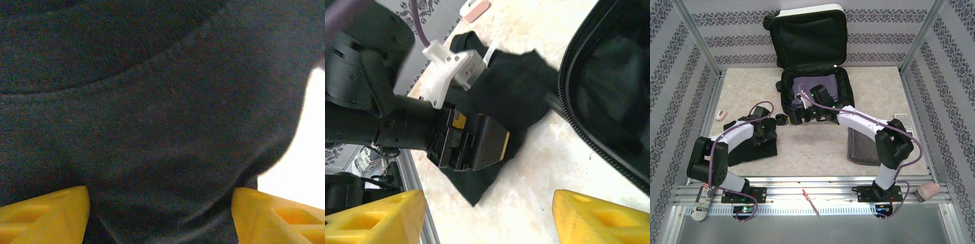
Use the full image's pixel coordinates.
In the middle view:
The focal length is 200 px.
To grab the luggage at (614,86), do I steer left or right?
The luggage at (614,86) lies to the gripper's right.
How far to the side of the end effector does the cloth at (513,86) lie?
Centering the tool tip on the cloth at (513,86) calls for a sideways translation of 37 millimeters right.
in gripper-cam coordinates, is the luggage at (614,86) an up move or a down move?
Aiming the end effector at the luggage at (614,86) requires, in the camera image, a move up.
